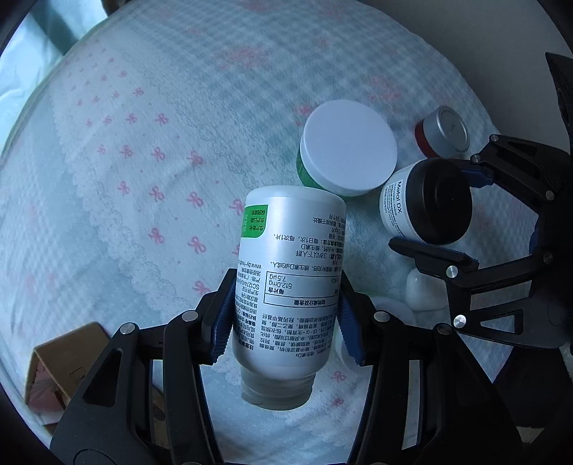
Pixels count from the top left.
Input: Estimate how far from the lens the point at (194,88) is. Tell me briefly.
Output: The z-distance from the camera to the point at (194,88) is 20.4 centimetres.
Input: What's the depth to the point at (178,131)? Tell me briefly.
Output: From where the picture was taken, the point at (178,131) is about 19.7 centimetres away.
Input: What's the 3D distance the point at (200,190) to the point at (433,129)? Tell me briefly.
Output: The distance of the point at (200,190) from the point at (433,129) is about 24.7 centimetres.
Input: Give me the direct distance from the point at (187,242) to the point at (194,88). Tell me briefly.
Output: The distance of the point at (187,242) from the point at (194,88) is about 17.3 centimetres.
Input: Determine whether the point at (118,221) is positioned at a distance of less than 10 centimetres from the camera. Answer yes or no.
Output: no
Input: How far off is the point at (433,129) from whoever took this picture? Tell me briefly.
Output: The estimated depth of the point at (433,129) from the camera is 18.3 centimetres.
